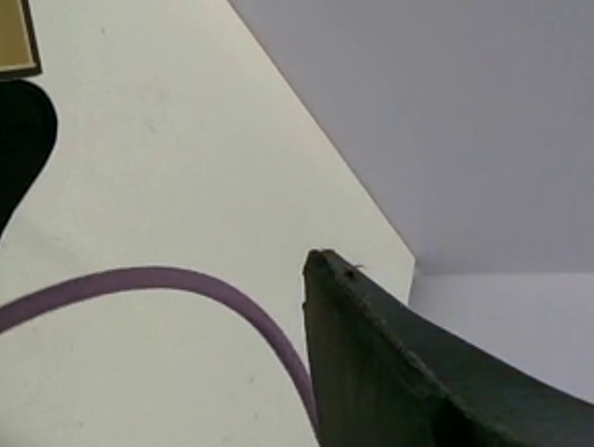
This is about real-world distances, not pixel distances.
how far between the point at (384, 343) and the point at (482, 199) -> Roughly 86.8 centimeters.
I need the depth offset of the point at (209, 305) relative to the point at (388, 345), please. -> Roughly 60.6 centimeters.
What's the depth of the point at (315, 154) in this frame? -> Roughly 88.4 centimeters.
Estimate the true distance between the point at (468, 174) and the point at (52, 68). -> Roughly 51.0 centimeters.
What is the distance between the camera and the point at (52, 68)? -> Roughly 55.7 centimeters.
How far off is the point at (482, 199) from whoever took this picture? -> Roughly 94.5 centimeters.
